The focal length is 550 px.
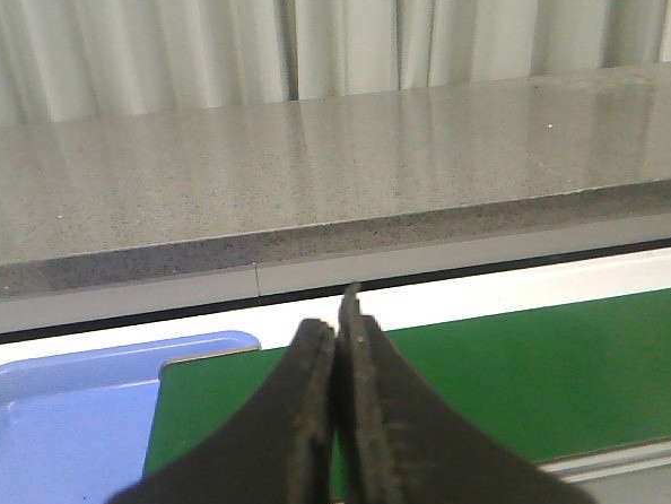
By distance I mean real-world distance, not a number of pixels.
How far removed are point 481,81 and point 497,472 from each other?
4.168 ft

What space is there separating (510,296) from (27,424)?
493mm

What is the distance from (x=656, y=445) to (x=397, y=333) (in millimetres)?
195

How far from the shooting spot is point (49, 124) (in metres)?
1.12

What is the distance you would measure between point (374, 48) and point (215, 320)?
0.78 m

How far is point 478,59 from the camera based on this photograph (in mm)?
1244

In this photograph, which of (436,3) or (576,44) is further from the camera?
(576,44)

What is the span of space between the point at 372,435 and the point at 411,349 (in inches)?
14.82

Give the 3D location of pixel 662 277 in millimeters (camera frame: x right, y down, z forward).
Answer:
(370, 28, 634)

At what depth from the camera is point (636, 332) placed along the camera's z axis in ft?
1.44

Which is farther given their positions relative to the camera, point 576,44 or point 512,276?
point 576,44

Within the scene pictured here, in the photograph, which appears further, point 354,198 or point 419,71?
point 419,71

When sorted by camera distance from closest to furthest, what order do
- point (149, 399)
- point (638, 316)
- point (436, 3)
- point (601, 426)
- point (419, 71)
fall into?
point (601, 426) < point (638, 316) < point (149, 399) < point (436, 3) < point (419, 71)

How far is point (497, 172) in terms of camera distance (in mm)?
705

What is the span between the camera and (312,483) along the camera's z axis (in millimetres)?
72

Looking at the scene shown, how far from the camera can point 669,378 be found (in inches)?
15.47

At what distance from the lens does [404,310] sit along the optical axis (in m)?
0.62

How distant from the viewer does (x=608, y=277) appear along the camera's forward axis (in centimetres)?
64.3

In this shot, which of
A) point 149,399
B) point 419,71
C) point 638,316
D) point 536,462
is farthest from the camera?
point 419,71

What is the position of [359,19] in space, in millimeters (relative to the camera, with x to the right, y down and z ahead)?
(51, -483, 1134)

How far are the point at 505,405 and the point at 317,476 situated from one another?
0.34m

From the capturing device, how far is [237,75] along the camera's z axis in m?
1.18

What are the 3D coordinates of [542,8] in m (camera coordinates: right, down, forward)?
(0.452, -0.531, 1.192)
